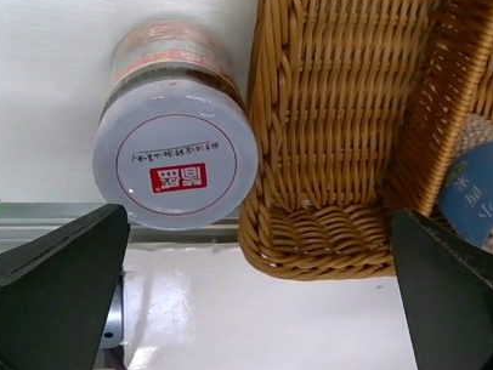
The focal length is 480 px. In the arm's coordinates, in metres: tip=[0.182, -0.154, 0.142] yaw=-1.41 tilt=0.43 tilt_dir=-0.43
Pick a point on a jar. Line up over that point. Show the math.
Jar: at (176, 155)
Going straight down, the gripper lands at: (235, 157)
Offset right in the image ≈ -0.023 m
Offset up in the image ≈ 0.004 m
Image right, in the arm's axes = (cos(yaw), sin(yaw)) = (cos(-1.41), sin(-1.41)) = (0.160, -0.987)
Image up, in the arm's axes = (-sin(yaw), cos(yaw)) = (0.987, 0.160)
Move = offset right × image right + offset up × image up = -0.023 × (0.160, -0.987) + 0.004 × (0.987, 0.160) = (0.000, 0.023) m
New position = tip + move = (0.182, -0.154) + (0.000, 0.023) = (0.182, -0.131) m
Distance to move = √(0.000² + 0.023²) = 0.023 m
Lined up already (within 0.02 m)? 0.023 ≥ 0.02, so no
